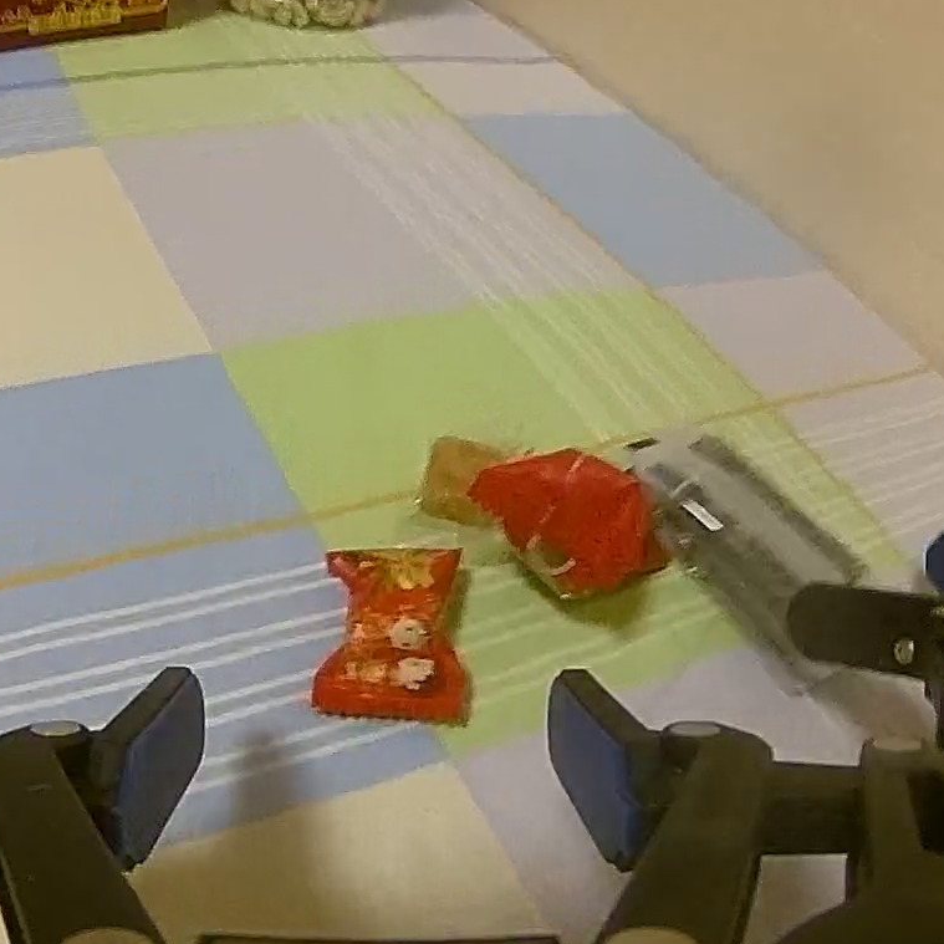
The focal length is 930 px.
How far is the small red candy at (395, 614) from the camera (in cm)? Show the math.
True size ≈ 4.1 cm
Opposite edges: (389, 720), (400, 546)
Apparent size = √((400 − 389)² + (720 − 546)²) = 174 px
Distance from the camera = focal length × true size ÷ apparent size = 930 × 4.1 ÷ 174 = 21.9 cm
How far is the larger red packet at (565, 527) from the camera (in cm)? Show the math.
True size ≈ 3.6 cm
Opposite edges: (545, 453), (585, 598)
Apparent size = √((585 − 545)² + (598 − 453)²) = 150 px
Distance from the camera = focal length × true size ÷ apparent size = 930 × 3.6 ÷ 150 = 22.3 cm
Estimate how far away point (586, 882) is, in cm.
18.3
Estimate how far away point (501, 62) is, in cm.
50.1
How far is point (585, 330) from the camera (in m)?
0.326
